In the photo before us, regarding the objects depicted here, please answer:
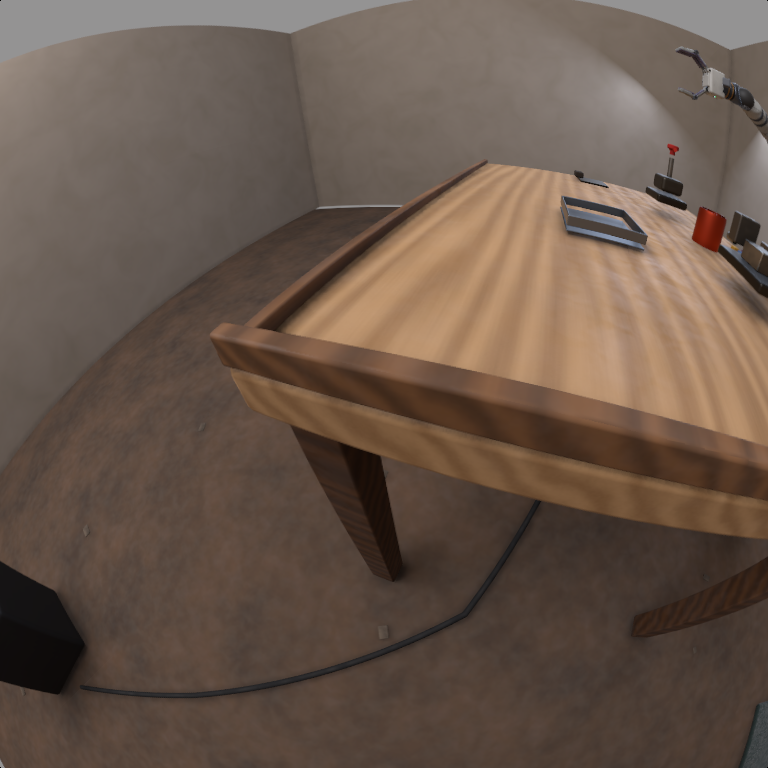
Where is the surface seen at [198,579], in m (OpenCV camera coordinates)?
(-0.590, 0.622, 0.792)

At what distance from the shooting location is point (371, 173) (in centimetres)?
335.0

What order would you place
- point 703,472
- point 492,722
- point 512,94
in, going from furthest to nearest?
point 512,94 → point 492,722 → point 703,472

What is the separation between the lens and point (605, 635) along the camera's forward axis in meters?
0.555

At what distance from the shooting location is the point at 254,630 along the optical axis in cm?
68.6

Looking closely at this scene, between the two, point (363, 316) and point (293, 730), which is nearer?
point (363, 316)

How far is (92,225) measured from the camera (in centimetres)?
150.3

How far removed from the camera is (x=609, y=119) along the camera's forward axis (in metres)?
1.846

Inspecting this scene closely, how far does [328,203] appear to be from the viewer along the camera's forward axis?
385.4 centimetres

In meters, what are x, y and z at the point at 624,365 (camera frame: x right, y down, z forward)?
(0.191, -0.015, 0.210)

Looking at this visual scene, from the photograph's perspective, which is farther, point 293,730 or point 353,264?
point 293,730

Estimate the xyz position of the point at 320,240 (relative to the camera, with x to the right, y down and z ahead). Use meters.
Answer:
(-0.589, -1.332, 2.796)

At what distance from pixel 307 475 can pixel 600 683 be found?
113.2cm

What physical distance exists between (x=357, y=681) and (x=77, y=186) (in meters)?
3.079

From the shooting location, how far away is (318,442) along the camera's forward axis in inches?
12.81

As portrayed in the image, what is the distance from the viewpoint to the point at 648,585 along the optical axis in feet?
2.015

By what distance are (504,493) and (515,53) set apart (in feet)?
12.121

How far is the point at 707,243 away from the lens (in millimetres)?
418

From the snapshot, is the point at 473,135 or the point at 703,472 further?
the point at 473,135

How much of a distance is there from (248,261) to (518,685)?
326.5 centimetres

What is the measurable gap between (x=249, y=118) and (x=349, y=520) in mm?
3778

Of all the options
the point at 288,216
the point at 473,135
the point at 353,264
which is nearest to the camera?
the point at 353,264

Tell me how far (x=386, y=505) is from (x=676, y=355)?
0.453 metres
